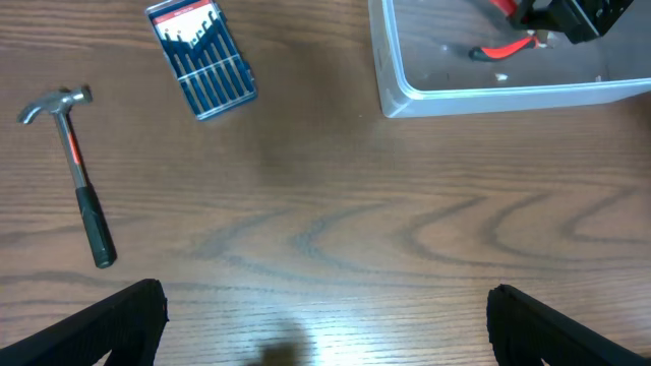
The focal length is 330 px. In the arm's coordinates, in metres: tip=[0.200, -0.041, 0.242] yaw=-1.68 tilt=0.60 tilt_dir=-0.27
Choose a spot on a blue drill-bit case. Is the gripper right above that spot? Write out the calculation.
Blue drill-bit case: pixel (211, 69)
Where the gripper would land: (299, 249)
Error right in the image ≈ -0.097 m
Error up in the image ≈ 0.186 m
Image right, in the arm's axes = (cos(yaw), sin(yaw)) = (cos(-1.68), sin(-1.68)) = (-0.109, -0.994)
Image up, in the arm's axes = (-sin(yaw), cos(yaw)) = (0.994, -0.109)
Move = error right × image right + error up × image up = -0.097 × (-0.109, -0.994) + 0.186 × (0.994, -0.109) = (0.195, 0.076) m
New position = tip + move = (0.200, -0.041) + (0.195, 0.076) = (0.395, 0.035) m
Distance to move = √(0.195² + 0.076²) = 0.209 m
Lined up (within 0.02 m)? 0.209 ≥ 0.02, so no
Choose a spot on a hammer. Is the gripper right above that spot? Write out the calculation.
Hammer: pixel (55, 103)
Where the gripper would land: (299, 249)
Error right in the image ≈ -0.249 m
Error up in the image ≈ 0.144 m
Image right, in the arm's axes = (cos(yaw), sin(yaw)) = (cos(-1.68), sin(-1.68)) = (-0.109, -0.994)
Image up, in the arm's axes = (-sin(yaw), cos(yaw)) = (0.994, -0.109)
Move = error right × image right + error up × image up = -0.249 × (-0.109, -0.994) + 0.144 × (0.994, -0.109) = (0.170, 0.232) m
New position = tip + move = (0.200, -0.041) + (0.170, 0.232) = (0.370, 0.191) m
Distance to move = √(0.170² + 0.232²) = 0.288 m
Lined up (within 0.02 m)? 0.288 ≥ 0.02, so no
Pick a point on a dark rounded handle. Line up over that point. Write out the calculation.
Dark rounded handle: pixel (105, 255)
Where the gripper would land: (299, 249)
Error right in the image ≈ -0.187 m
Error up in the image ≈ -0.006 m
Image right, in the arm's axes = (cos(yaw), sin(yaw)) = (cos(-1.68), sin(-1.68)) = (-0.109, -0.994)
Image up, in the arm's axes = (-sin(yaw), cos(yaw)) = (0.994, -0.109)
Move = error right × image right + error up × image up = -0.187 × (-0.109, -0.994) + (-0.006) × (0.994, -0.109) = (0.014, 0.187) m
New position = tip + move = (0.200, -0.041) + (0.014, 0.187) = (0.214, 0.146) m
Distance to move = √(0.014² + 0.187²) = 0.188 m
Lined up before the move (within 0.02 m)? 0.188 ≥ 0.02, so no
